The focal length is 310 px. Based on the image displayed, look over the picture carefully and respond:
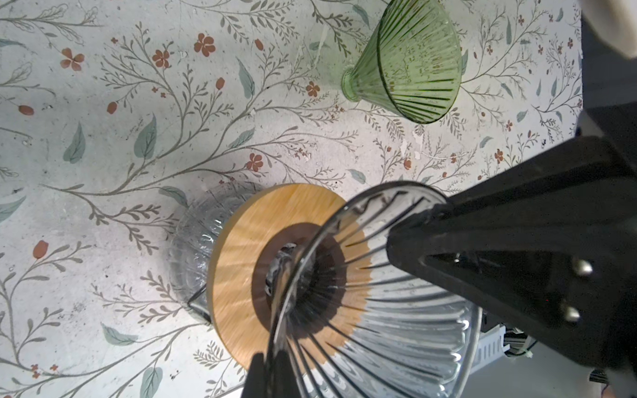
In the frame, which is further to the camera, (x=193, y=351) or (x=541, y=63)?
(x=541, y=63)

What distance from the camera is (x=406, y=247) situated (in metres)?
0.147

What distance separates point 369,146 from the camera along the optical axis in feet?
1.119

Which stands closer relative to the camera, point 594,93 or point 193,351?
point 193,351

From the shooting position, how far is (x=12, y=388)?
17.5 centimetres

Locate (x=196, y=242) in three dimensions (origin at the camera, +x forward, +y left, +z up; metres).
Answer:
(0.239, 0.098, -0.033)

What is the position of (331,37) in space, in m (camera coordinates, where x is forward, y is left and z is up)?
(0.304, -0.011, 0.145)

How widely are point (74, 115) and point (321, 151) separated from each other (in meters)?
0.204

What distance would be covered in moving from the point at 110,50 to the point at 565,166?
0.838 feet

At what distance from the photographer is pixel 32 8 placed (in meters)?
0.168

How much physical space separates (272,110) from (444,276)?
18.9 cm

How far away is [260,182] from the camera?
26.9 centimetres

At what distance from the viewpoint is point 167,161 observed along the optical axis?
0.223 metres

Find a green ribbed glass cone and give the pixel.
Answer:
(408, 59)

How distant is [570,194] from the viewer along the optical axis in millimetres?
113

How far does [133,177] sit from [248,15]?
156 millimetres

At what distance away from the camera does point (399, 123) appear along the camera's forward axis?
36.4 cm

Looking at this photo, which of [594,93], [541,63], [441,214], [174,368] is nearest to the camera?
[441,214]
